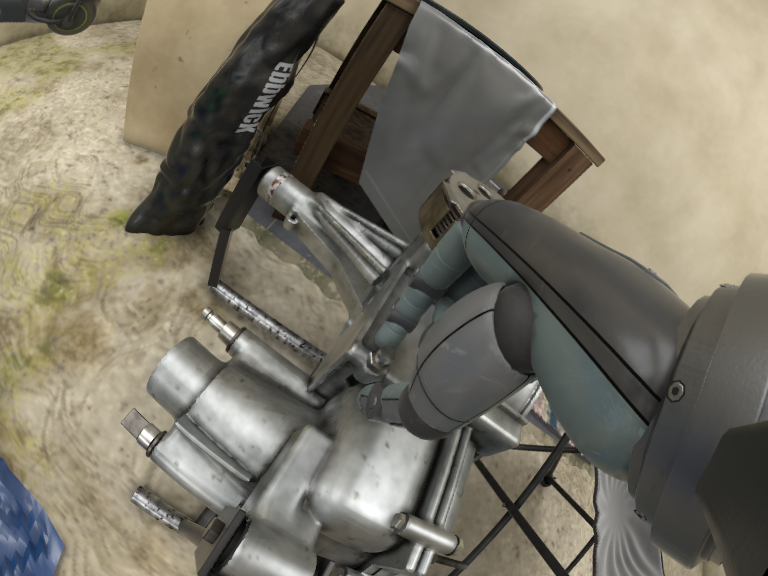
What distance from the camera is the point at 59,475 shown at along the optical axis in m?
0.22

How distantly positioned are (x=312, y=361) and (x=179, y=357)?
33.1cm

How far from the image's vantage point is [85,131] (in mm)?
488

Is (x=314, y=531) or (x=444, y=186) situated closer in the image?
(x=314, y=531)

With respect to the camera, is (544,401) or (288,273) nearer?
(288,273)

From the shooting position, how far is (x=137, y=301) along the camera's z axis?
413 millimetres

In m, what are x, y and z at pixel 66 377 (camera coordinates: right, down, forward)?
(-0.428, 0.121, 0.290)

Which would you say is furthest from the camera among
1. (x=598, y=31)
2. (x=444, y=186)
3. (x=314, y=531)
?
(x=598, y=31)

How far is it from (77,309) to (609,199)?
203.7cm

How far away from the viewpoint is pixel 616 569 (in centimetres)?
25.1

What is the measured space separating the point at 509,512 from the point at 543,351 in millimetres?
443

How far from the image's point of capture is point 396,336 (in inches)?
7.94

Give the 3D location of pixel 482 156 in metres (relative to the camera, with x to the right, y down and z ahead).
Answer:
(0.168, -0.224, 0.520)

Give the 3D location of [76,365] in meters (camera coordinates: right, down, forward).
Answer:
(-0.421, 0.106, 0.308)

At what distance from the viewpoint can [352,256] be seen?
0.36 m

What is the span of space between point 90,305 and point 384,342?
0.47 m

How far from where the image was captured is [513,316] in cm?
8.2

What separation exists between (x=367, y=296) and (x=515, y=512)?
1.177 feet

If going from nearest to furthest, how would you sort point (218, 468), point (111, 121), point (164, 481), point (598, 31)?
point (218, 468), point (164, 481), point (111, 121), point (598, 31)

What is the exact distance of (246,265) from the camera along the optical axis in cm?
56.6

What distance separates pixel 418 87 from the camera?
1.396 feet

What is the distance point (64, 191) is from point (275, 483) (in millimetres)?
672

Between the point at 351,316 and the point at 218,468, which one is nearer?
the point at 218,468
